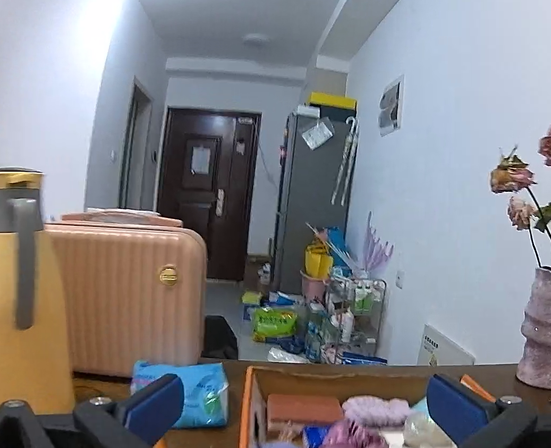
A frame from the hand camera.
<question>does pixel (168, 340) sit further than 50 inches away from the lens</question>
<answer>Nope</answer>
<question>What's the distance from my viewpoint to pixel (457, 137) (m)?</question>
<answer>That's 1.523 metres.</answer>
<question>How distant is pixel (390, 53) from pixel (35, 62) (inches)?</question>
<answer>Around 101.5 inches, point to point.</answer>
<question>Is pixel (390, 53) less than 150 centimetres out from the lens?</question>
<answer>Nope</answer>
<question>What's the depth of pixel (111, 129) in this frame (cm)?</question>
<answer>That's 296.7 centimetres.</answer>
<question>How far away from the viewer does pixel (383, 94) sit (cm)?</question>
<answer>Looks like 254.8 centimetres.</answer>
